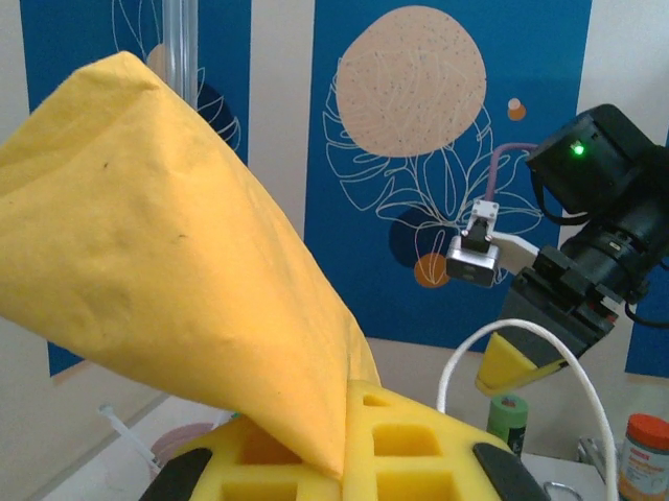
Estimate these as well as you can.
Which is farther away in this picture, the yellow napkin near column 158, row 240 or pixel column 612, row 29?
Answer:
pixel column 612, row 29
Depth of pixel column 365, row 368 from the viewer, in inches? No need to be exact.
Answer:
Roughly 5 inches from the viewpoint.
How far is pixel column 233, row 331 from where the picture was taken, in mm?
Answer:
I'd estimate 63 millimetres.
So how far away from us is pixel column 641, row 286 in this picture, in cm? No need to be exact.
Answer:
It's roughly 30 centimetres from the lens.
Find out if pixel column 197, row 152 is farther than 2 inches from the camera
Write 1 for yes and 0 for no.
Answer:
1
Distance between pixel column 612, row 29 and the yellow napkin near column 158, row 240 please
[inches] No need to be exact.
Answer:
Straight line: 29 inches.
